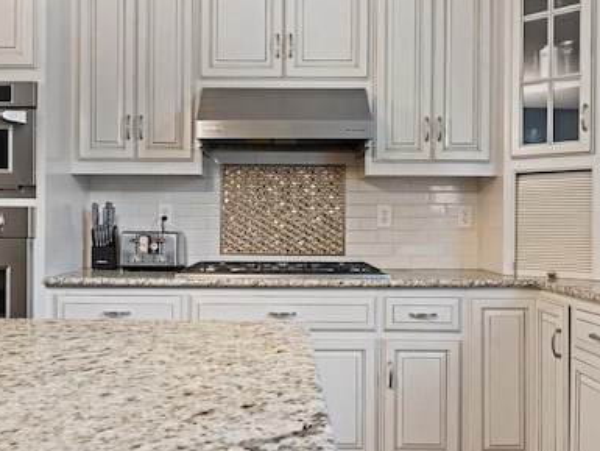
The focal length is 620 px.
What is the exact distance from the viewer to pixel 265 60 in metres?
2.99

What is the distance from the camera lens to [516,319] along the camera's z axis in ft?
8.81

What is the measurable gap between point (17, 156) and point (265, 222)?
127 cm

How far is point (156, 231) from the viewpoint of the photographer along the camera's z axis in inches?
126

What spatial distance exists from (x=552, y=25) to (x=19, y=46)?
2308 mm

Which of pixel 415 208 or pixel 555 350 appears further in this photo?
pixel 415 208

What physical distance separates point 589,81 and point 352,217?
125cm

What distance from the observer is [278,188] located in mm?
3304

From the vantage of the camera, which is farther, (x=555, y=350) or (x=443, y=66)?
(x=443, y=66)

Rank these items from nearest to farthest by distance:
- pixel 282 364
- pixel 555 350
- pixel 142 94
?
1. pixel 282 364
2. pixel 555 350
3. pixel 142 94

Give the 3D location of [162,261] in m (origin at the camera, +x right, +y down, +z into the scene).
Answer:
(-0.68, 0.18, 3.05)

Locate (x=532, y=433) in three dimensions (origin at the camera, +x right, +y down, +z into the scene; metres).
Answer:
(0.98, 0.88, 2.66)

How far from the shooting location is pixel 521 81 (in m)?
2.89

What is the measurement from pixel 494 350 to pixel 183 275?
1375mm

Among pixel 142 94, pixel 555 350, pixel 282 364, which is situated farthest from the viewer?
pixel 142 94

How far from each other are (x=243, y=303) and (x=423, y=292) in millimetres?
764

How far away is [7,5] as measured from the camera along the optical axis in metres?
2.62

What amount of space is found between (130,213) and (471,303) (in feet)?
5.78

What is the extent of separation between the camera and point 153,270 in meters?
3.05

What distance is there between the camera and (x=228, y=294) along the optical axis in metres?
2.61

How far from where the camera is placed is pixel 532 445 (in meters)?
2.66

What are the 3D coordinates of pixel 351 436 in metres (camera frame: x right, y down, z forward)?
(0.22, 0.90, 2.65)
